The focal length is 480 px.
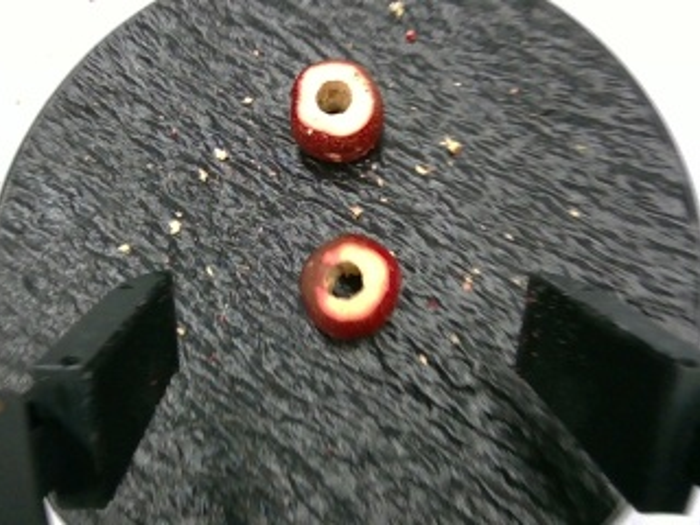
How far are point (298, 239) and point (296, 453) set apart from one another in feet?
0.21

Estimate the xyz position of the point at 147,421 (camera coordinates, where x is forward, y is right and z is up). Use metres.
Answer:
(0.083, -0.037, -0.029)

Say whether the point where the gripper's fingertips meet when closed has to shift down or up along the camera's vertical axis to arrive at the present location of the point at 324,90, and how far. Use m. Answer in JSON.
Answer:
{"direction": "up", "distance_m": 0.059}

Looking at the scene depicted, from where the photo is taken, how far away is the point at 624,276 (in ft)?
0.45

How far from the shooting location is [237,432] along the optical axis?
0.14 meters

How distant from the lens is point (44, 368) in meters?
0.06

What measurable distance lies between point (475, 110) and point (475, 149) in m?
0.01

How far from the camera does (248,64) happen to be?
16.5cm

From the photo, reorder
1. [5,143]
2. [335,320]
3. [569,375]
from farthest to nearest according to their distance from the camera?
[5,143] > [335,320] > [569,375]

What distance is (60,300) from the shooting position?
14.3 centimetres

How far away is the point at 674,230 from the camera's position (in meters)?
0.14

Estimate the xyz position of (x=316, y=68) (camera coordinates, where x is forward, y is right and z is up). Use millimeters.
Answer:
(144, -11, 59)

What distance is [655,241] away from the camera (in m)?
0.14

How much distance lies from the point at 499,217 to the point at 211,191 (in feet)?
0.30

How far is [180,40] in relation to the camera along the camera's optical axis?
0.16 metres

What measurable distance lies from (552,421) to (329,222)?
85 mm

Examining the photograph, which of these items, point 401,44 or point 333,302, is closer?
point 333,302

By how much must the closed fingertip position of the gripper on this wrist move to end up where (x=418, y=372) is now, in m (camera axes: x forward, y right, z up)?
(0.027, 0.021, -0.025)

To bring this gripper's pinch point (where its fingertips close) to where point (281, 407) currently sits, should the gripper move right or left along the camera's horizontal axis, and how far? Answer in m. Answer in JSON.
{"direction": "left", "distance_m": 0.018}

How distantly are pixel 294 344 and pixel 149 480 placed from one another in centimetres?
5.6

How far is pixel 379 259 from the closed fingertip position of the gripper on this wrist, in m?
0.02

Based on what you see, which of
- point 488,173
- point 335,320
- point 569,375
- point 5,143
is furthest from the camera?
point 5,143

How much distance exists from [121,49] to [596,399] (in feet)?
0.57

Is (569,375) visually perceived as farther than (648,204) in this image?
No

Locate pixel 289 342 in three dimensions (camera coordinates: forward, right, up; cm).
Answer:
(14.4, -1.9, -2.4)

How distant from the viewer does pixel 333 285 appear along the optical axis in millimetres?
132

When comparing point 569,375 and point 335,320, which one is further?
point 335,320
